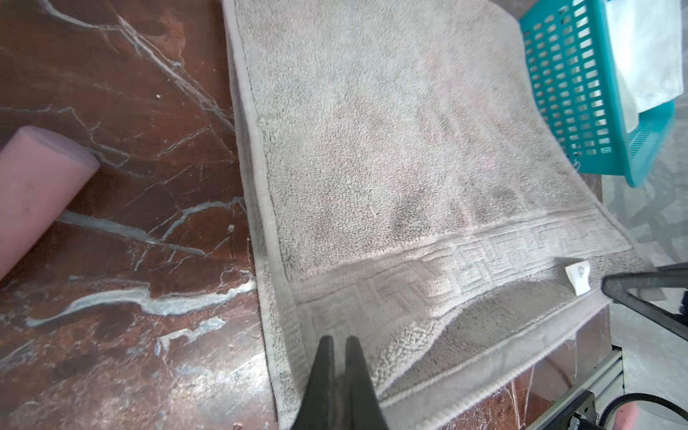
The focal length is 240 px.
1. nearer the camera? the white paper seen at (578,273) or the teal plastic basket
the white paper
